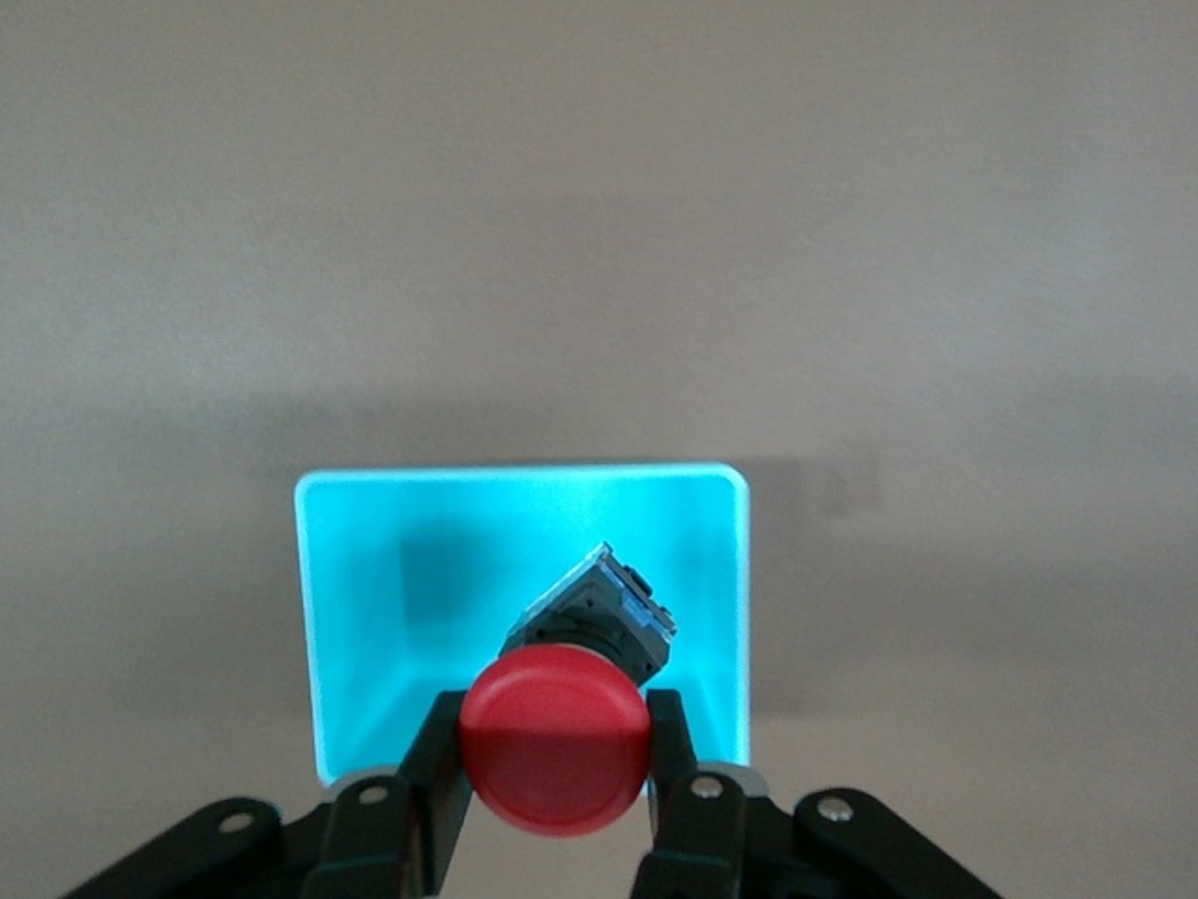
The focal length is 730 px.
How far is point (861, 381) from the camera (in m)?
0.286
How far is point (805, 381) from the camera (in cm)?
28.7
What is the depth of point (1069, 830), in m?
0.304
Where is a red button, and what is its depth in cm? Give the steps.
Pixel: (551, 722)
Edge pixels: (554, 645), (554, 834)
Size in pixels = 834 - 645 = 189 px
Physical size ≈ 3.7 cm
Depth = focal length · physical size / size in pixels = 730 · 3.7 / 189 = 14.3 cm
